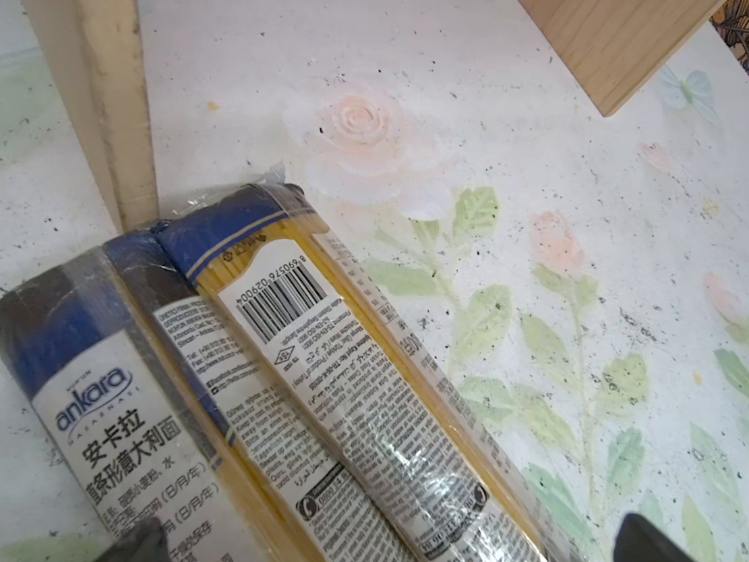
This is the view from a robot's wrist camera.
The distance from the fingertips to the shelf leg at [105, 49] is 5 in.
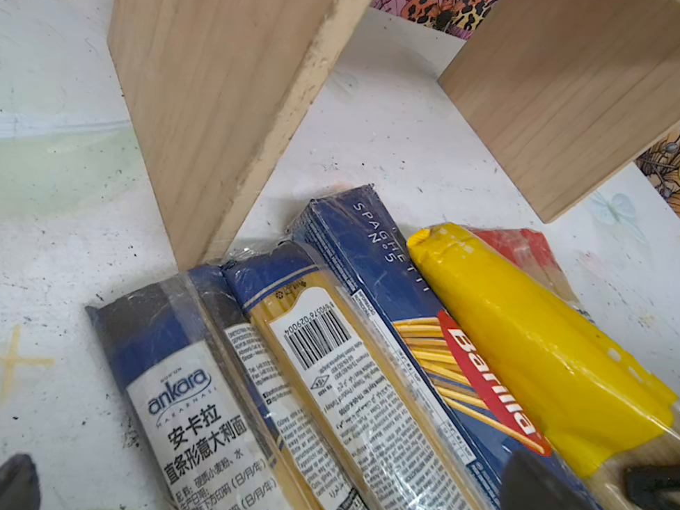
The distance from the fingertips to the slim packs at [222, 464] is 4 in.
